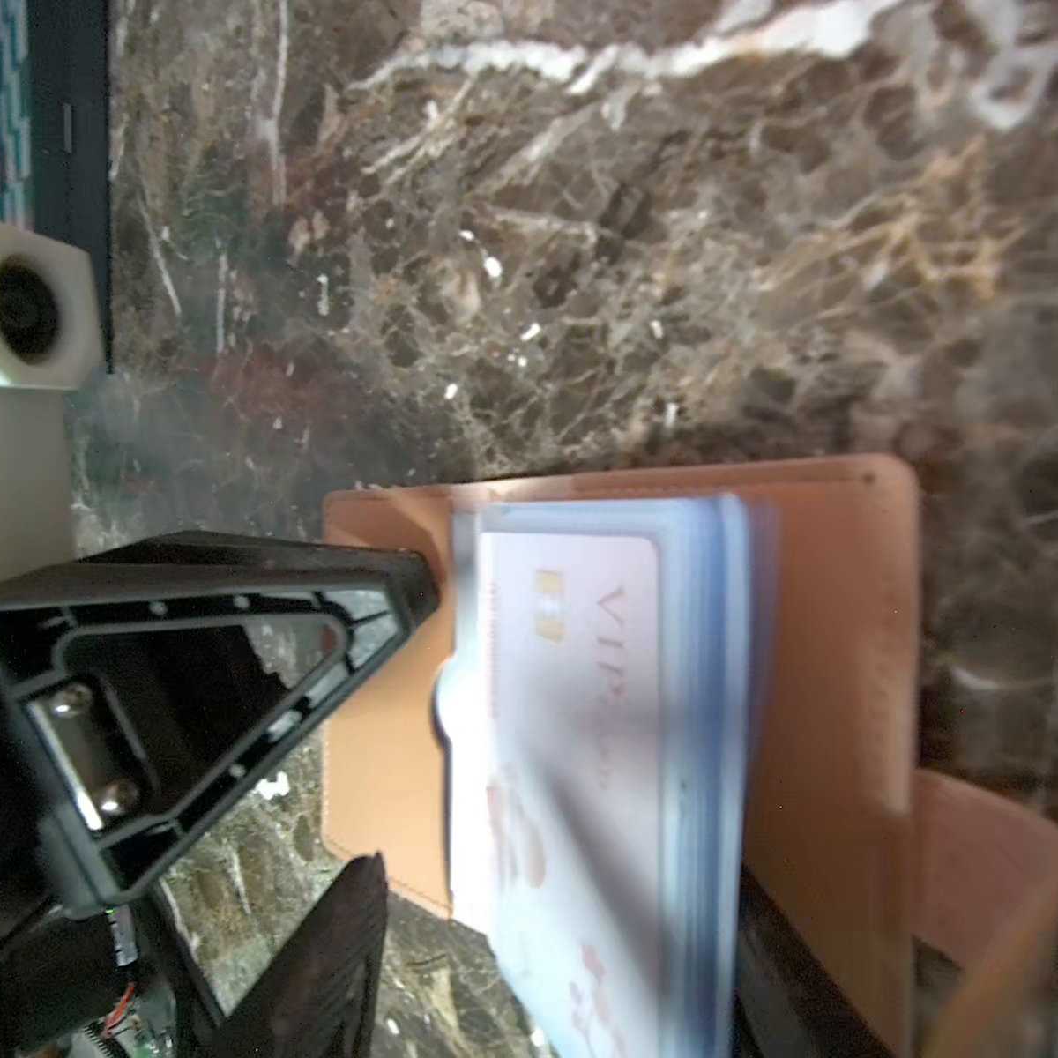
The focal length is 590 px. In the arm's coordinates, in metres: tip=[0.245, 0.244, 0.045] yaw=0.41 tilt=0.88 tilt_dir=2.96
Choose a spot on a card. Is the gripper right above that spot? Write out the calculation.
Card: at (577, 733)
Going straight down, the gripper lands at: (558, 871)
Offset right in the image ~ 0.005 m
Offset up in the image ~ 0.023 m
Image right, in the arm's axes = (cos(yaw), sin(yaw)) = (cos(0.41), sin(0.41)) = (0.917, 0.399)
Image up, in the arm's axes = (-sin(yaw), cos(yaw)) = (-0.399, 0.917)
Move = offset right * image right + offset up * image up = 0.005 * (0.917, 0.399) + 0.023 * (-0.399, 0.917) = (-0.005, 0.023) m
Target = tip + move = (0.245, 0.244) + (-0.005, 0.023) = (0.240, 0.267) m
Distance to move = sqrt((-0.005)**2 + 0.023**2) = 0.024 m
Lined up (within 0.02 m)? 0.024 >= 0.02, so no
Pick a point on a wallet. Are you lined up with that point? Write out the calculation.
Wallet: at (841, 642)
Going straight down, the gripper lands at: (558, 871)
Offset right in the image ~ 0.038 m
Offset up in the image ~ 0.038 m
Image right, in the arm's axes = (cos(yaw), sin(yaw)) = (cos(0.41), sin(0.41)) = (0.917, 0.399)
Image up, in the arm's axes = (-sin(yaw), cos(yaw)) = (-0.399, 0.917)
Move = offset right * image right + offset up * image up = 0.038 * (0.917, 0.399) + 0.038 * (-0.399, 0.917) = (0.020, 0.050) m
Target = tip + move = (0.245, 0.244) + (0.020, 0.050) = (0.265, 0.294) m
Distance to move = sqrt(0.020**2 + 0.050**2) = 0.054 m
Lined up (within 0.02 m)? 0.054 >= 0.02, so no
